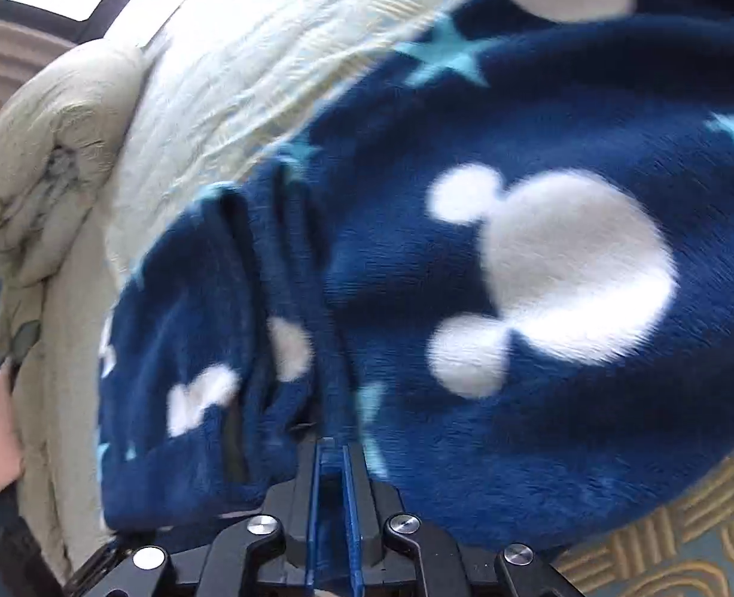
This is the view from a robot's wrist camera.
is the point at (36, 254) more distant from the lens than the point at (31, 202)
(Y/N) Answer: Y
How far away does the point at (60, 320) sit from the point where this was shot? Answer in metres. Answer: 0.681
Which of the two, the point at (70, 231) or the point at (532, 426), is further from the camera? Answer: point at (70, 231)
